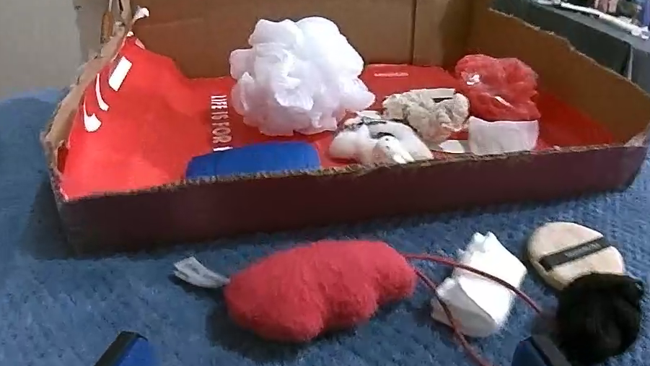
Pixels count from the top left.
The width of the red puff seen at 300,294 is 34 mm.
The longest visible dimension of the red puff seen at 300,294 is 72 mm.
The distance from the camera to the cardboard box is 411 mm.
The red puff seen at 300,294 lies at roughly 157 mm from the camera.
